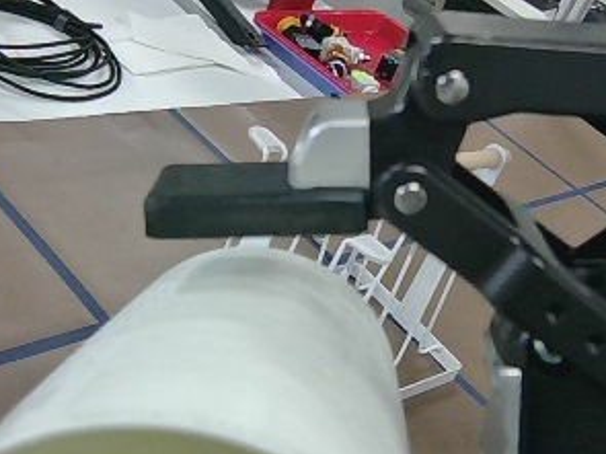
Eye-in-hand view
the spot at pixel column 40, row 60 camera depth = 104 cm
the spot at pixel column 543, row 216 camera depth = 107 cm
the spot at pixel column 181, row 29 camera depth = 127 cm
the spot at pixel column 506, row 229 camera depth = 16 cm
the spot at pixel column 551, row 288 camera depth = 15 cm
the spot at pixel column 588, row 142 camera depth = 132 cm
